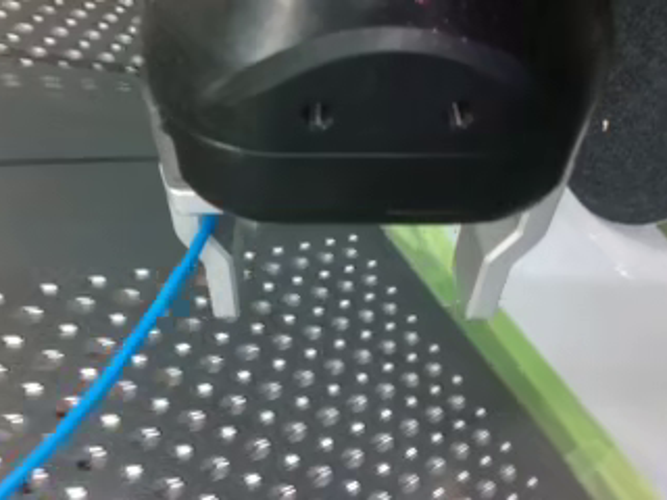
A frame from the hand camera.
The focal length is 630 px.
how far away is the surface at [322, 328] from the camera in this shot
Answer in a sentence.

The camera sees the surface at [322, 328] at a depth of 31 cm.

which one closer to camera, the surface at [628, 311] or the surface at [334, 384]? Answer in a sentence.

Comparing the surface at [628, 311] and the surface at [334, 384], the smaller distance from the camera belongs to the surface at [334, 384].

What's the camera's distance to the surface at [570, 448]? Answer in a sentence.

The camera sees the surface at [570, 448] at a depth of 34 cm.

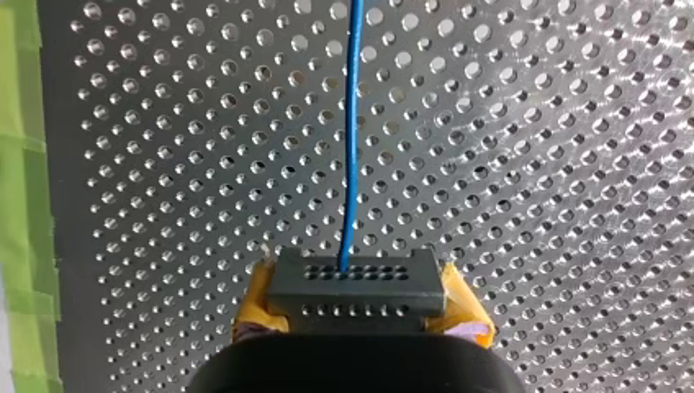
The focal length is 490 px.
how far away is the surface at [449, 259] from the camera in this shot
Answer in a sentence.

The camera sees the surface at [449, 259] at a depth of 34 cm.

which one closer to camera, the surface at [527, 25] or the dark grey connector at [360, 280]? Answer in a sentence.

Comparing the surface at [527, 25] and the dark grey connector at [360, 280], the smaller distance from the camera belongs to the dark grey connector at [360, 280].

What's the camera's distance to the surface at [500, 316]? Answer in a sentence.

The camera sees the surface at [500, 316] at a depth of 36 cm.

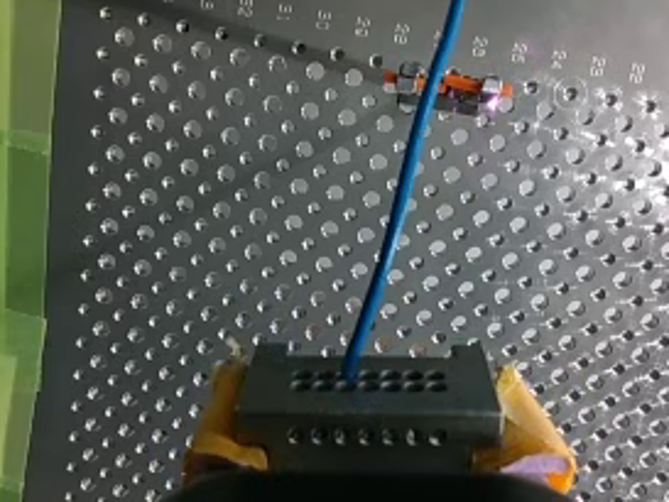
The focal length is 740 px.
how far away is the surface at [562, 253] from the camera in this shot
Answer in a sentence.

The camera sees the surface at [562, 253] at a depth of 39 cm.

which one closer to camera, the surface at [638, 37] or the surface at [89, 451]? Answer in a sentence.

Comparing the surface at [638, 37] and the surface at [89, 451], the smaller distance from the camera belongs to the surface at [638, 37].

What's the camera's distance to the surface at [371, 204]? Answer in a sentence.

The camera sees the surface at [371, 204] at a depth of 40 cm.

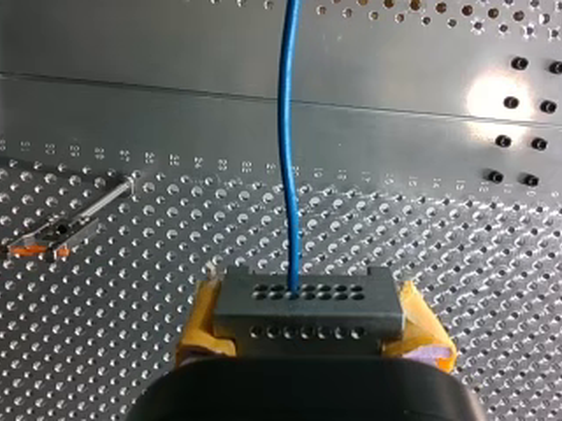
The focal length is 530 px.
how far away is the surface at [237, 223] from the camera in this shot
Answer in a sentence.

The camera sees the surface at [237, 223] at a depth of 45 cm.

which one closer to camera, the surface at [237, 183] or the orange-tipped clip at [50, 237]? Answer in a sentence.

Comparing the surface at [237, 183] and the orange-tipped clip at [50, 237], the smaller distance from the camera belongs to the orange-tipped clip at [50, 237].

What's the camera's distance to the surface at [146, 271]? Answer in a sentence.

The camera sees the surface at [146, 271] at a depth of 47 cm.

